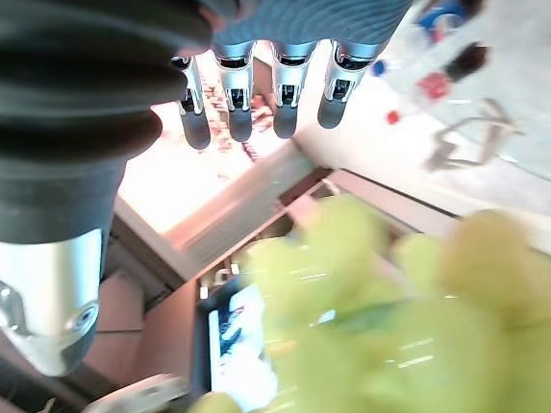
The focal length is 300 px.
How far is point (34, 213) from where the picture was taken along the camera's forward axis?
58mm

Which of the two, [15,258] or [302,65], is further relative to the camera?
[302,65]

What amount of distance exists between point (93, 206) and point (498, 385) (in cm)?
9.7

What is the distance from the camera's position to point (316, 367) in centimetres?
8.3

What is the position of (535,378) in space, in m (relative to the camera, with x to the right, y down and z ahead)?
(0.052, 0.035, 0.062)

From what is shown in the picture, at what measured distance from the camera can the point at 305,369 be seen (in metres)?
0.084

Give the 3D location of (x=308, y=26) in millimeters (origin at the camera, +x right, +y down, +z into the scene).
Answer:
(8, -46, 80)

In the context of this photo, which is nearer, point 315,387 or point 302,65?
point 315,387

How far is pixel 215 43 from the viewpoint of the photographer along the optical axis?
0.103m

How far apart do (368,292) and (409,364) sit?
23mm

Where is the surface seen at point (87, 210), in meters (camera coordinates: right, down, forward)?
(-0.041, 0.001, 0.066)

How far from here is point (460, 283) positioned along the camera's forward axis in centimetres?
7.6

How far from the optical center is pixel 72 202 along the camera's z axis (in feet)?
0.201

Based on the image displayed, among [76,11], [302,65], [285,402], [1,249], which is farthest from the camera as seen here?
[302,65]

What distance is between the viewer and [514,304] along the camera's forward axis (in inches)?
2.75

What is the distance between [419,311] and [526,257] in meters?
0.033

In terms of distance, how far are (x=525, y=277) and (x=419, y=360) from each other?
0.107 feet

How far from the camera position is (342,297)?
9.6 cm

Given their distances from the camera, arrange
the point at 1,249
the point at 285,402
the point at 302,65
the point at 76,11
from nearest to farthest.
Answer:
the point at 76,11
the point at 1,249
the point at 285,402
the point at 302,65

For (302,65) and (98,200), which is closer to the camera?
(98,200)

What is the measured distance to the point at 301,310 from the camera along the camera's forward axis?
9.6cm

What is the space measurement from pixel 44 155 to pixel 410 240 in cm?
9.7

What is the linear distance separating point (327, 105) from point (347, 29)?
8.6cm
